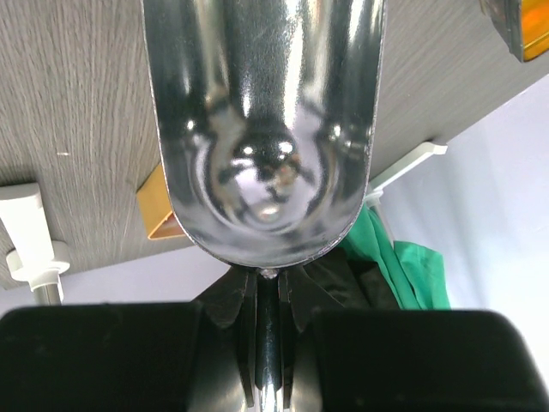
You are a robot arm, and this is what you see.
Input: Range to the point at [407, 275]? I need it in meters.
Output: 0.476
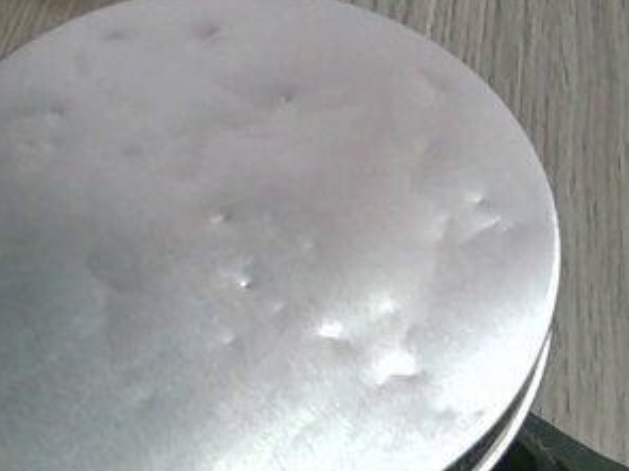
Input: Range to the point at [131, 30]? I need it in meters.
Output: 0.116
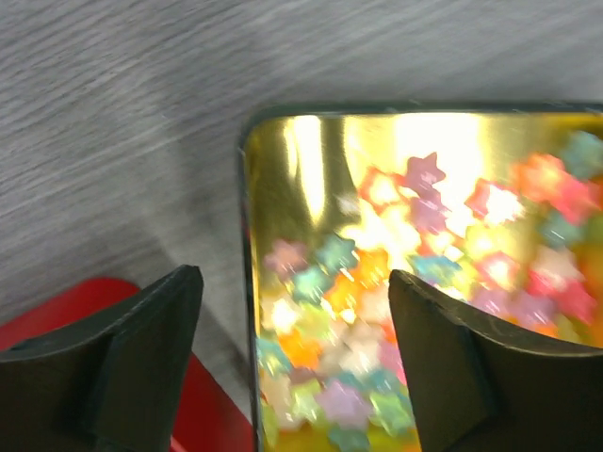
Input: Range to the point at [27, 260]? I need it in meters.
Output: 0.169
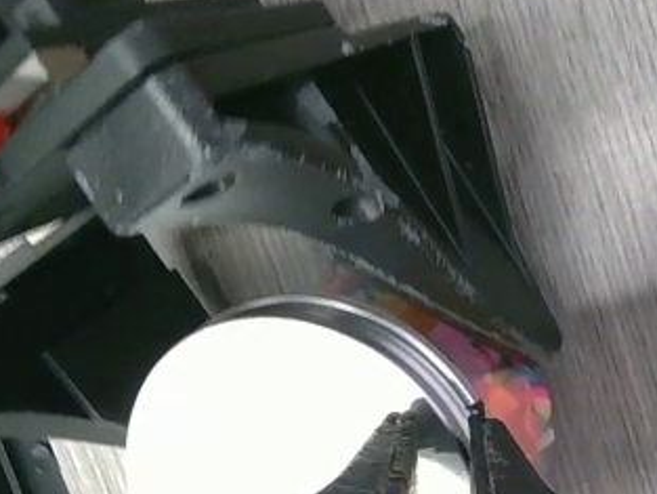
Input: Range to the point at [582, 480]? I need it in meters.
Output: 0.202
